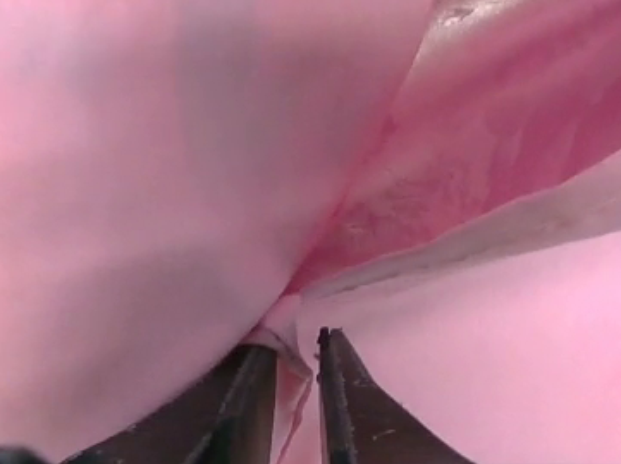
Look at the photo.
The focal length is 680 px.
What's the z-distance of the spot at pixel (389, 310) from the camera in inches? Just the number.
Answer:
8.5
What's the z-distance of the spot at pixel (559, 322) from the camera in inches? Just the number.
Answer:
9.6
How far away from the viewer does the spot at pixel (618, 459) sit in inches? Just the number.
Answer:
10.7
